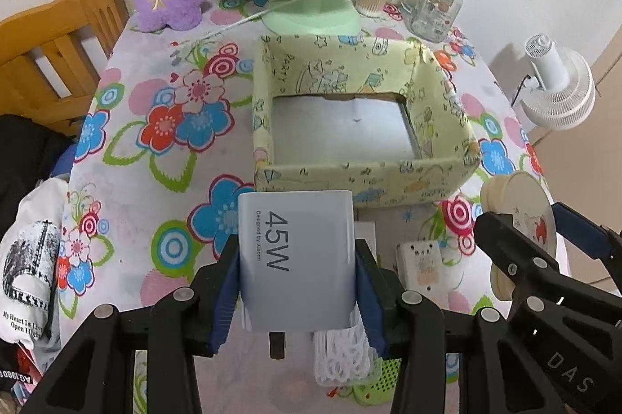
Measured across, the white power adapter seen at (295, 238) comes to 1.7 in.
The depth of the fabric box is 11.3 in.
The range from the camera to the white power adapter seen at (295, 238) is 3.9 in.
